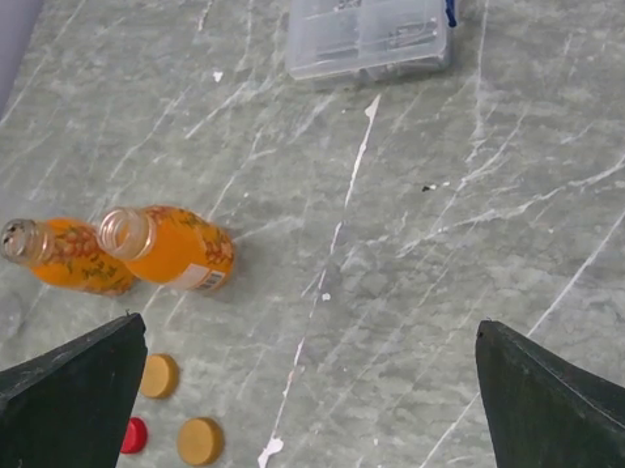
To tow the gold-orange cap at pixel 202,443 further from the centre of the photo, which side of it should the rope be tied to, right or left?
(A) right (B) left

B

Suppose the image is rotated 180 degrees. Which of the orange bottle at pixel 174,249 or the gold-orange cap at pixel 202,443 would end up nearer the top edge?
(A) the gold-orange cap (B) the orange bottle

A

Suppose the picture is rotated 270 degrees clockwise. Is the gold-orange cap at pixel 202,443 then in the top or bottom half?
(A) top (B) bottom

B

